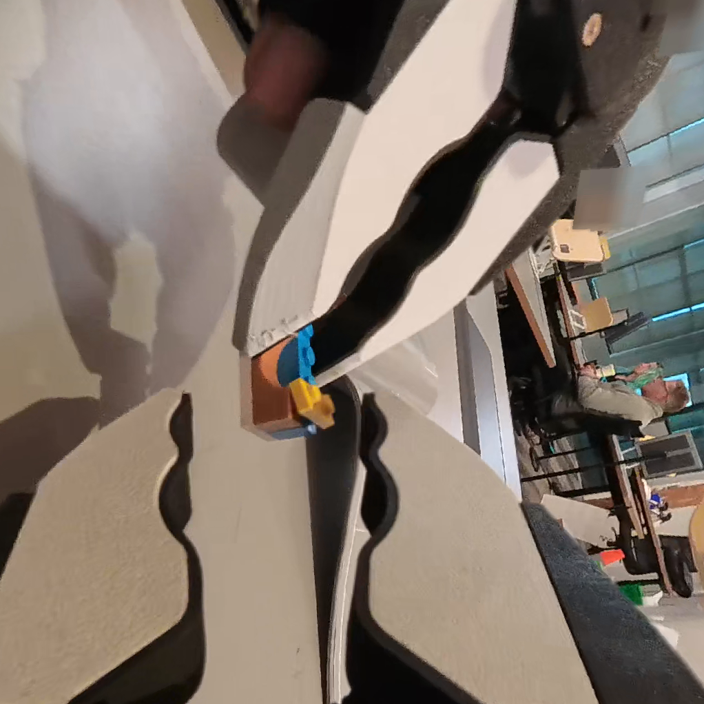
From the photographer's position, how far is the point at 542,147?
0.16 metres

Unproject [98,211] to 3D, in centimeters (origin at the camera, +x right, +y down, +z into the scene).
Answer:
(-8.7, -4.5, 18.4)

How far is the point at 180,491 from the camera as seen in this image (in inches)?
3.88

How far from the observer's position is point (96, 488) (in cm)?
8.6

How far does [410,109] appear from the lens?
0.12m

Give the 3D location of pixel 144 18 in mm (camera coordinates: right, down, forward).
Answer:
(-91, -137, 248)

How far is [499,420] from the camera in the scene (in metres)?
0.65

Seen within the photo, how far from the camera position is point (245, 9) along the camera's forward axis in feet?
1.06

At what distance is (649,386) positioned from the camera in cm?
422.7

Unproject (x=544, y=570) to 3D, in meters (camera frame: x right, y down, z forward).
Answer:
(0.027, 0.033, 0.082)

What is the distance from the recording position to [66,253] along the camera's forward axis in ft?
0.54

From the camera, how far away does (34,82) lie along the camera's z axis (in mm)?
178
